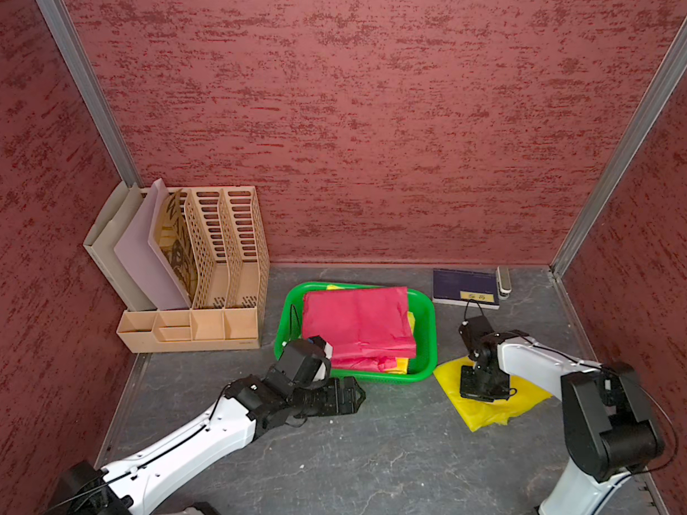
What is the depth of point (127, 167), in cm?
98.5
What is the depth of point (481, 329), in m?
0.81
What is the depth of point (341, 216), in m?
1.13
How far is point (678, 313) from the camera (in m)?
0.83
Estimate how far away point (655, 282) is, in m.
0.89
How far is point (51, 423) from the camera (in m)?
0.77
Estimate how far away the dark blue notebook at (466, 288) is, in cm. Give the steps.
Edge pixels: (433, 286), (498, 290)
Actual size ≈ 18.3 cm
Size in pixels = √((498 − 433)² + (290 − 286)²) = 65 px
Focal length ≈ 400 px
Distance = focal length × actual size ÷ size in pixels = 400 × 18.3 ÷ 65 = 112.6 cm
